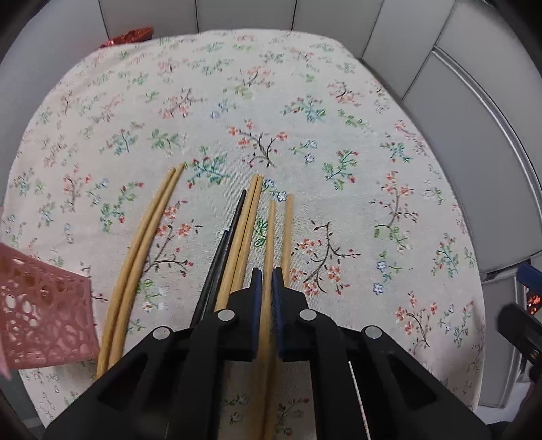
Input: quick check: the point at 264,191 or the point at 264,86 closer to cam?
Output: the point at 264,191
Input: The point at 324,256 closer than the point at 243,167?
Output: yes
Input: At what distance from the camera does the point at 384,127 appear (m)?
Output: 0.202 m
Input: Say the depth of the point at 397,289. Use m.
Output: 0.136 m
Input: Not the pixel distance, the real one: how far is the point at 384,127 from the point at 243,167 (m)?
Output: 0.179 m
